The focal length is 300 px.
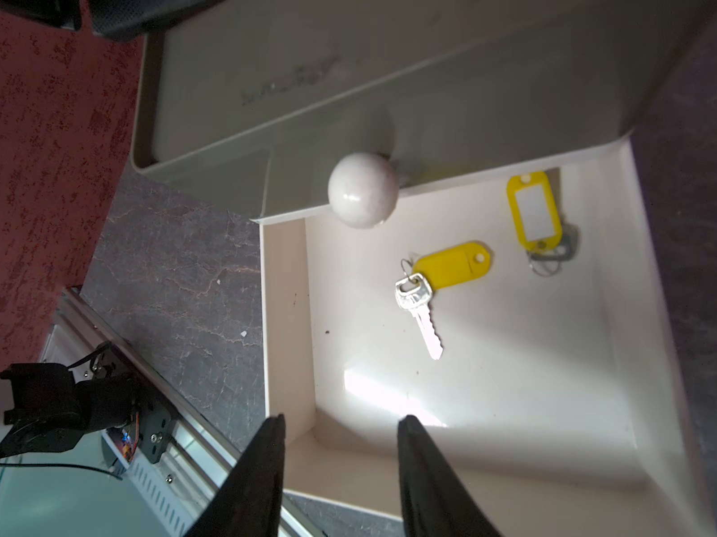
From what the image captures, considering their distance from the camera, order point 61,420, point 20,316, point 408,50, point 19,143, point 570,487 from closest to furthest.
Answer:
point 408,50, point 570,487, point 61,420, point 19,143, point 20,316

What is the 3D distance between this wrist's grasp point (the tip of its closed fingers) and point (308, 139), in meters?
0.093

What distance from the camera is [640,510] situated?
0.490 feet

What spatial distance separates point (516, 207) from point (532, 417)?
11.5 cm

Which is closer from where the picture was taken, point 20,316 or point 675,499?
point 675,499

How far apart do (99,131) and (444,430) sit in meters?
0.733

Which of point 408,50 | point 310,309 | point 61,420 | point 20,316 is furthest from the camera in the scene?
point 20,316

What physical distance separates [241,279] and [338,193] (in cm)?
30.6

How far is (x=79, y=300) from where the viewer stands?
21.20 inches

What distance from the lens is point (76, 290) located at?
1.878ft

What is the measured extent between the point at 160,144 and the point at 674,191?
33.1 centimetres

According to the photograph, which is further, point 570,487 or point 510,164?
point 570,487

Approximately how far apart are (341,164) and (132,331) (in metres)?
0.511

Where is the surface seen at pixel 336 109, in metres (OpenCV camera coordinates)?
(-0.007, -0.046, 0.092)

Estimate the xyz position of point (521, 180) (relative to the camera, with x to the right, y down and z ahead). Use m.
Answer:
(0.099, -0.050, 0.192)

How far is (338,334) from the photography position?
234 mm

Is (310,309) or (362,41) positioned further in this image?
(310,309)

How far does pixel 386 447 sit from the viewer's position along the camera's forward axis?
0.214 metres

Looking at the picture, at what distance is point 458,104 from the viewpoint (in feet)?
0.309

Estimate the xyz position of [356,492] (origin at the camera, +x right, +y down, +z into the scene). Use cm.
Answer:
(-0.2, 12.0, 17.6)

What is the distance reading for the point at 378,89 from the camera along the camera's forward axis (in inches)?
3.36

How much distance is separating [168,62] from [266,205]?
0.079 m

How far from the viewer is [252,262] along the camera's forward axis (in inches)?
14.93

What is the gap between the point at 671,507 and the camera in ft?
0.449

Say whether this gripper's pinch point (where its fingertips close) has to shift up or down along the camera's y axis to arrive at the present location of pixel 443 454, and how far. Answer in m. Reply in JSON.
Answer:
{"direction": "down", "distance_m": 0.062}

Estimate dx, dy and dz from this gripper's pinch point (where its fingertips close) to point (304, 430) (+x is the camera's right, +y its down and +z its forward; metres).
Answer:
(-0.034, 0.063, 0.128)

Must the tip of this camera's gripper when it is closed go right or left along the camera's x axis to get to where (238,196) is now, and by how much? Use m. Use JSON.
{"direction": "left", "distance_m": 0.056}
